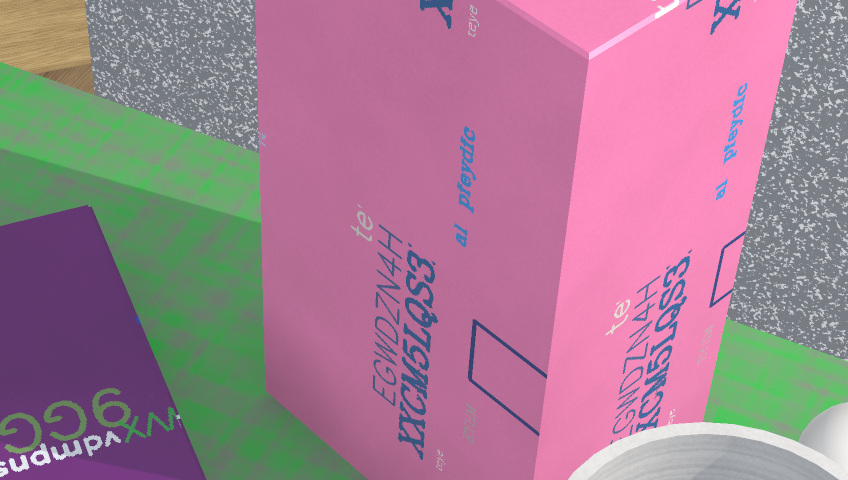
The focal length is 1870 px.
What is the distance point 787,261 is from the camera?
0.652m

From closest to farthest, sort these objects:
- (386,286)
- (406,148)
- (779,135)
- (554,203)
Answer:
(554,203), (406,148), (386,286), (779,135)

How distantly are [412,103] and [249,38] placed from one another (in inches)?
12.98

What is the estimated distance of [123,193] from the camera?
1.790ft

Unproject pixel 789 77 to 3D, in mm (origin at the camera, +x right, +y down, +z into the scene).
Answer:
(117, -52, 602)

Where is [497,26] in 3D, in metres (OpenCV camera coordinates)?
(0.014, -0.039, 0.345)

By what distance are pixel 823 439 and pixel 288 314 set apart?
134 mm

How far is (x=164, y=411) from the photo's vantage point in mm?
457

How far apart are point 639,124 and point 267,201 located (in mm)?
116

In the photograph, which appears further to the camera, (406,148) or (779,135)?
(779,135)

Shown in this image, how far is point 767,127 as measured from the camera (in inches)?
15.76

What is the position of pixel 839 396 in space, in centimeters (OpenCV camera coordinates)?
(11.1, 4.2, 50.1)

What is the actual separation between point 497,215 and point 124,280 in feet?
0.580

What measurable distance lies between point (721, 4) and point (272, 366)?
6.98 inches

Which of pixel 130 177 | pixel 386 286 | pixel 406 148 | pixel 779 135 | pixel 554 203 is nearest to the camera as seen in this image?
pixel 554 203

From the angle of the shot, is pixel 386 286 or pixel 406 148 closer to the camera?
pixel 406 148

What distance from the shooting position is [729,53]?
0.368m

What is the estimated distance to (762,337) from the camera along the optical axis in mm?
515

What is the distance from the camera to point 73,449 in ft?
1.467

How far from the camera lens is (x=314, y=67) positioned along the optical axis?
399 mm

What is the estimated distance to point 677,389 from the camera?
44.5 cm

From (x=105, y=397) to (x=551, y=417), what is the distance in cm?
12.0

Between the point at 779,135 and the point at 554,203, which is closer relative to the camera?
the point at 554,203
